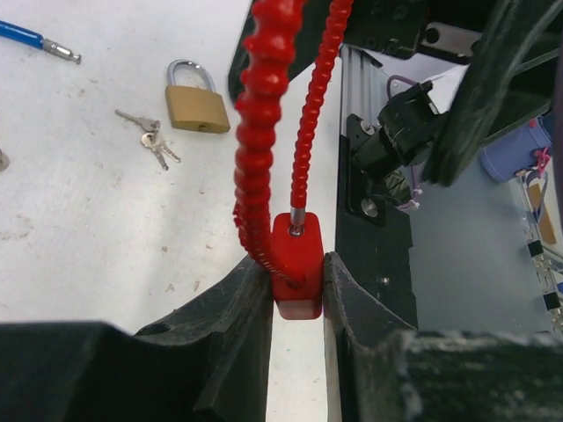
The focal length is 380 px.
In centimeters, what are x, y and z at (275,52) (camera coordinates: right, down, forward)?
(-0.1, -2.3, 5.6)

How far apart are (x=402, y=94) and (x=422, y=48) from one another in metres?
0.326

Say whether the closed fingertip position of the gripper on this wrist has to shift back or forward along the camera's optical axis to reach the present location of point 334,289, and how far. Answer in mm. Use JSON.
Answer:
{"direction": "back", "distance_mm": 48}

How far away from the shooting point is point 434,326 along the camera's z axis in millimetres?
499

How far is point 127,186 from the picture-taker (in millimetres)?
368

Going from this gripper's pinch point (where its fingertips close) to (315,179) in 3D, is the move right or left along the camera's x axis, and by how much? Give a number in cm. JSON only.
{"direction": "right", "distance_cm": 4.0}

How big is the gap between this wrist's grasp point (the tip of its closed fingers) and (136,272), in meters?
0.230

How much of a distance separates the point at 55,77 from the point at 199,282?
0.794 ft

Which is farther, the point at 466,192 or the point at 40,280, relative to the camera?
the point at 466,192

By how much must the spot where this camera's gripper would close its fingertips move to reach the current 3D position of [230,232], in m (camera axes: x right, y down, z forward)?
(-0.059, 0.004, 0.254)

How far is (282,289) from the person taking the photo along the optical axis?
0.124m

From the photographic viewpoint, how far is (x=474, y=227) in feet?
2.244

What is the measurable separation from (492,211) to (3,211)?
78.8cm

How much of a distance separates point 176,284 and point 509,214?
739 millimetres

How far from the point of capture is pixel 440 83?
44.6 centimetres

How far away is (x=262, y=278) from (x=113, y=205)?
27.7cm

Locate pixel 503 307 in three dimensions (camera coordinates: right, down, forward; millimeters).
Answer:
(376, 163, 613)

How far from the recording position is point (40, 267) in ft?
0.987

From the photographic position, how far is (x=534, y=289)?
699 millimetres

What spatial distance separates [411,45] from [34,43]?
378mm

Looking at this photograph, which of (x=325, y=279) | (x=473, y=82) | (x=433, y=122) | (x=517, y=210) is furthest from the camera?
(x=517, y=210)

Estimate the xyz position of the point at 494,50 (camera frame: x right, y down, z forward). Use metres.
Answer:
(0.055, -0.042, 0.094)

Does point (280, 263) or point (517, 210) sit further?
point (517, 210)

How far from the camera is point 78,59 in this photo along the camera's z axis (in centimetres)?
39.9

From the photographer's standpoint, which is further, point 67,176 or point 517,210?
point 517,210

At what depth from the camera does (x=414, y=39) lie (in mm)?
156

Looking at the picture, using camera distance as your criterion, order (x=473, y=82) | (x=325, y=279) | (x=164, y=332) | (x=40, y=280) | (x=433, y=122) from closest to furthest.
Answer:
(x=164, y=332)
(x=473, y=82)
(x=325, y=279)
(x=40, y=280)
(x=433, y=122)
